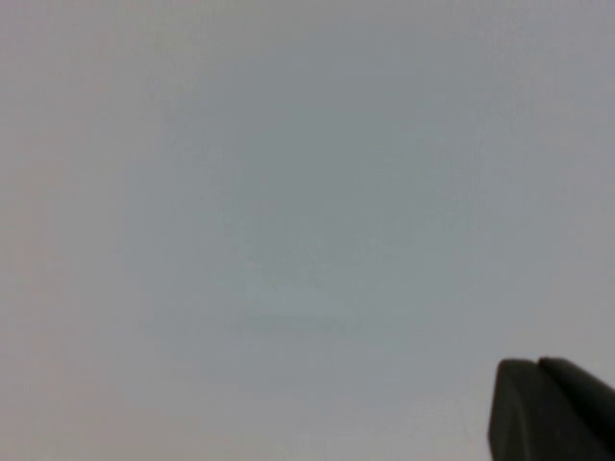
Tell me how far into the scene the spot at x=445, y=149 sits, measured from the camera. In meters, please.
0.492 meters

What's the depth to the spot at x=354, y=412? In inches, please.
22.6 inches

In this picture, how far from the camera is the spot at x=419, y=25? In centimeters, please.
47.2 centimeters

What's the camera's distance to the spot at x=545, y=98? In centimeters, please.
47.6 centimeters

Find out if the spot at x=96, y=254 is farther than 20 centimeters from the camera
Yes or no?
yes

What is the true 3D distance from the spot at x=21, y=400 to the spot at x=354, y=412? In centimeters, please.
33.6 centimeters

